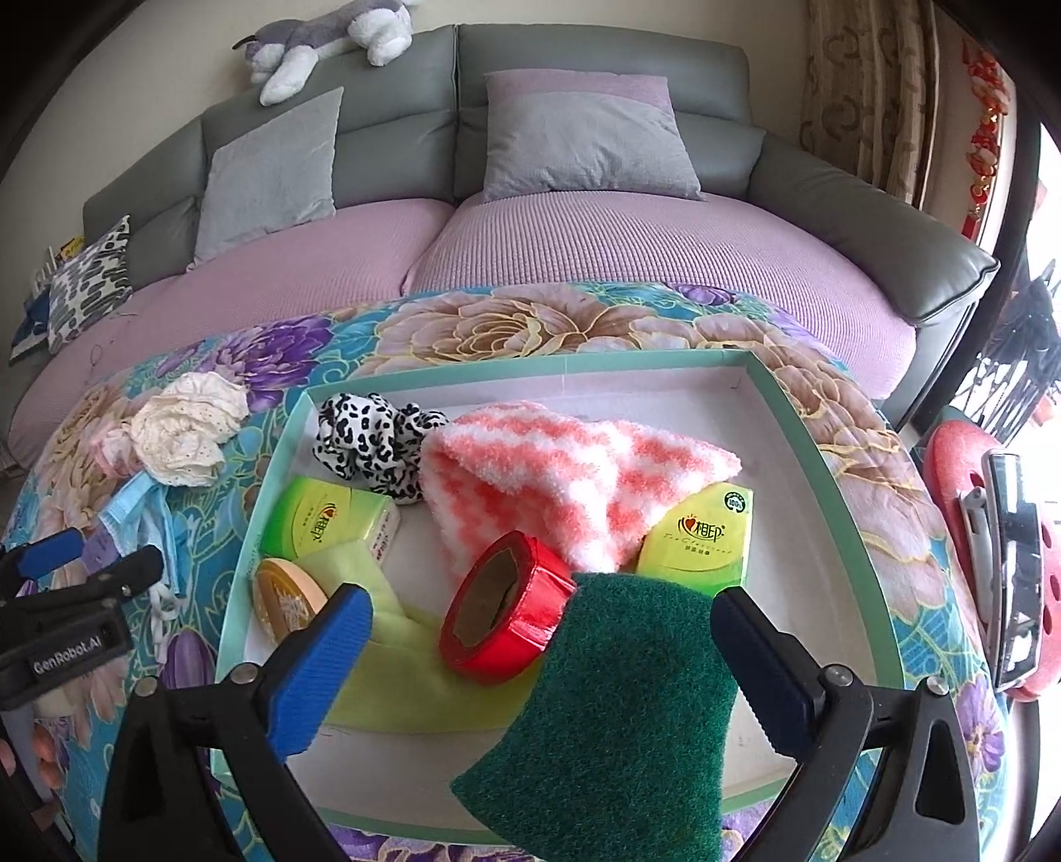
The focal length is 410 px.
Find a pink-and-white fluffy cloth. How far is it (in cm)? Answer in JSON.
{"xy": [571, 471], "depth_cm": 14.7}
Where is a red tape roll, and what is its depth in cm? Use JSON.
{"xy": [508, 611], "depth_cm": 11.8}
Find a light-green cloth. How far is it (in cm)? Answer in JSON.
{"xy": [398, 690], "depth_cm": 13.3}
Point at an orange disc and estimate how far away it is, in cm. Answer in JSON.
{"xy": [286, 597], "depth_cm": 13.8}
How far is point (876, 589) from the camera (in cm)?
13.0
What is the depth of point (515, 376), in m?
0.235
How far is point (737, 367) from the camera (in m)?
0.236
